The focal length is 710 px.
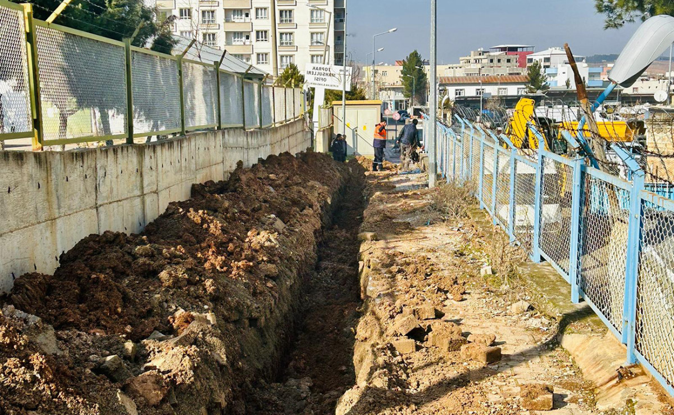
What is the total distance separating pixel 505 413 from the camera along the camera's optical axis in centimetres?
484

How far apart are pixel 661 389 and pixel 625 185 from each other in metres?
1.40

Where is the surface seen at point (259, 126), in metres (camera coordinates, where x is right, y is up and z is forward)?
(-1.93, 2.03, 17.78)

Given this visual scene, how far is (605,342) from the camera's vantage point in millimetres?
5438

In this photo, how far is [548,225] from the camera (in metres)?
7.71

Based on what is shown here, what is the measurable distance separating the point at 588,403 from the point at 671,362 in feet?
2.51

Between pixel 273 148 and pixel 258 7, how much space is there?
6429 cm

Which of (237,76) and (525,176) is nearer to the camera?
(525,176)

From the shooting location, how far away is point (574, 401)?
497 centimetres

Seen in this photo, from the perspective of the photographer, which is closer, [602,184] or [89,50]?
[602,184]

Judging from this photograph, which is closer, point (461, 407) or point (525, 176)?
point (461, 407)

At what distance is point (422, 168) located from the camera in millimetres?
22859

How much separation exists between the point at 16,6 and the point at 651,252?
531 cm

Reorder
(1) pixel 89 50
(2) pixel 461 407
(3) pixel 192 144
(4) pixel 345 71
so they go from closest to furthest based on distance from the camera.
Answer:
(2) pixel 461 407 → (1) pixel 89 50 → (3) pixel 192 144 → (4) pixel 345 71

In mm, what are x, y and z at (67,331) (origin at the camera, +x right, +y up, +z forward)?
(-1812, -832, 4770)

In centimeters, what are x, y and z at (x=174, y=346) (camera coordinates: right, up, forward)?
(-117, -100, 511)

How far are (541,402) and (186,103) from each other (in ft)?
26.1

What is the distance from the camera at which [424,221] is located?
13.0 metres

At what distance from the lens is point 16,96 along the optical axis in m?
5.89

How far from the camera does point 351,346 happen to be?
764 centimetres

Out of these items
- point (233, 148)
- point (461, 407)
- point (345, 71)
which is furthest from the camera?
point (345, 71)

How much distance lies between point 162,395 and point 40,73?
337 cm

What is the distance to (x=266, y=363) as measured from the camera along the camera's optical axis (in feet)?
22.9
